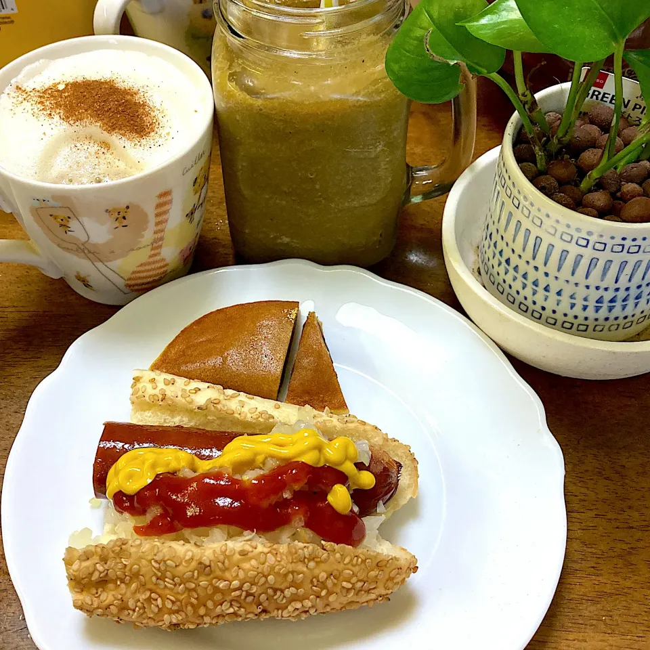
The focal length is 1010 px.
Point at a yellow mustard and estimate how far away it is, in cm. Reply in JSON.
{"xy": [244, 461], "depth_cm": 40.2}
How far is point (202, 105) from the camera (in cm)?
45.9
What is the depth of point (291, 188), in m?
0.471
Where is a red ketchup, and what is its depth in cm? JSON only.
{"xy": [245, 504], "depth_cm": 39.6}
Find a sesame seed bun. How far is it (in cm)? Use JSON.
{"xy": [237, 560], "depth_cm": 39.4}
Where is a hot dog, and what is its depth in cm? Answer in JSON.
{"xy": [240, 487], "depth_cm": 39.7}
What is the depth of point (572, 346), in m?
0.431
